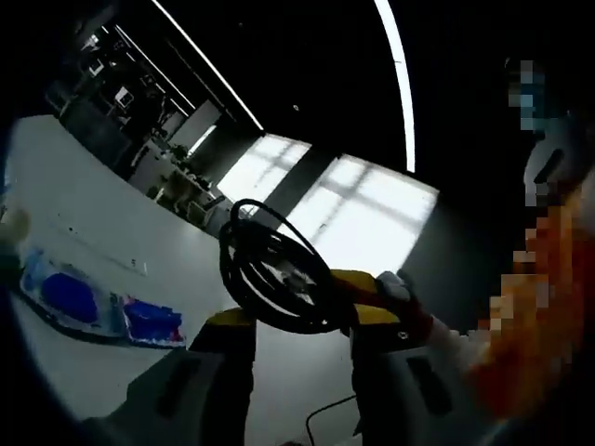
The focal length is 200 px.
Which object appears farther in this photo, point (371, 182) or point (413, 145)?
point (371, 182)

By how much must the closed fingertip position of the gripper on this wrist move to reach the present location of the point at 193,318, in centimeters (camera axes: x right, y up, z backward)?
(-25.7, -18.0, -24.8)

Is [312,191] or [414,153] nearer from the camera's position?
[414,153]

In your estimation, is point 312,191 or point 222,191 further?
point 222,191

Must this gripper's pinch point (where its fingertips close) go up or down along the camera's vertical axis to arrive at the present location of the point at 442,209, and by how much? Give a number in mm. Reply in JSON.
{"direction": "up", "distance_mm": 197}

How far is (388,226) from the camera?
90.33 inches

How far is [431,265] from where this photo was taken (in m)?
1.804

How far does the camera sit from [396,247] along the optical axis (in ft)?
6.940

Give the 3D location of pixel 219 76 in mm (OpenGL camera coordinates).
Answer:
(-1665, 2887, -2876)

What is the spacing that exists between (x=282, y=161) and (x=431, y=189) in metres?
2.773

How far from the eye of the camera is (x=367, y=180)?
9.044ft

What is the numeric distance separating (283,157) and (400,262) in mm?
2949

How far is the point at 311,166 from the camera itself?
3317 mm

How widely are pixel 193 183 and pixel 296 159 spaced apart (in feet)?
6.367

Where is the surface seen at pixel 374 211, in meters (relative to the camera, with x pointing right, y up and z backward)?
(0.940, 0.129, -2.484)

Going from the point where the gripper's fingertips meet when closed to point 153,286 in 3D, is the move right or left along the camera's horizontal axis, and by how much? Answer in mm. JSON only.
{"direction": "left", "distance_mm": 348}

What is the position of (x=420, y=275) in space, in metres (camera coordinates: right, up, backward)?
(1.282, -0.594, -1.811)

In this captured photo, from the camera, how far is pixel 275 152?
3992mm

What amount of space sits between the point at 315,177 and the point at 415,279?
2148 mm

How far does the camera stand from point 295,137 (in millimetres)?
3912

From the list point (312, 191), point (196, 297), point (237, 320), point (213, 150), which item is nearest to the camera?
point (237, 320)

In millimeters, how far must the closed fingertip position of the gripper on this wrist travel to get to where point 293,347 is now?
594

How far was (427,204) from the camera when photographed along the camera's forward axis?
2168 mm

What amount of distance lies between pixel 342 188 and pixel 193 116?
4843mm

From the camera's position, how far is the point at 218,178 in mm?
4443

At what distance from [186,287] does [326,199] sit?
2.588 meters

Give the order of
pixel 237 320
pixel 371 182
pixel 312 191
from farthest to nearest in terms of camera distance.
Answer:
1. pixel 312 191
2. pixel 371 182
3. pixel 237 320
